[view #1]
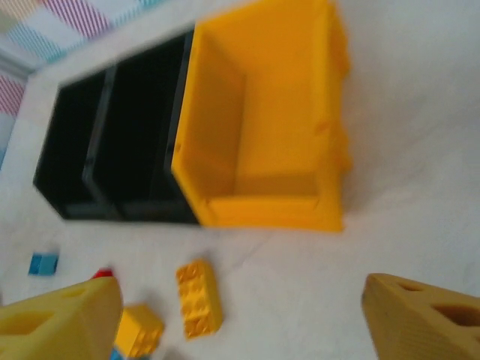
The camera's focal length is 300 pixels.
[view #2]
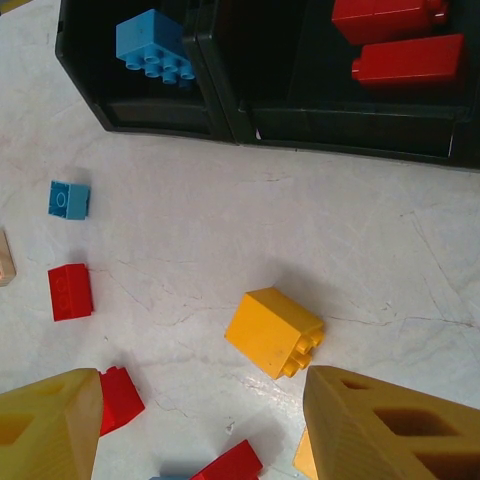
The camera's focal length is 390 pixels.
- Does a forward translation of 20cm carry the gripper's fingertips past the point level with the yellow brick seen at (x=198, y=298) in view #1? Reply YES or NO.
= YES
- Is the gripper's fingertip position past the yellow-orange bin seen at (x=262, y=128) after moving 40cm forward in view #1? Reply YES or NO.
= YES
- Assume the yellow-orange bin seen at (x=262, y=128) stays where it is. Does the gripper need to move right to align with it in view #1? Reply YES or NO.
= YES
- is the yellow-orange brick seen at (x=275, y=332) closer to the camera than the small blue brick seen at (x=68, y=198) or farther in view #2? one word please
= closer
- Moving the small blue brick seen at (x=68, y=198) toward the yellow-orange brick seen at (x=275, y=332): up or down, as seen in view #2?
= down
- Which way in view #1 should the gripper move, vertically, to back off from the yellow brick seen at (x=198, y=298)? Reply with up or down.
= up
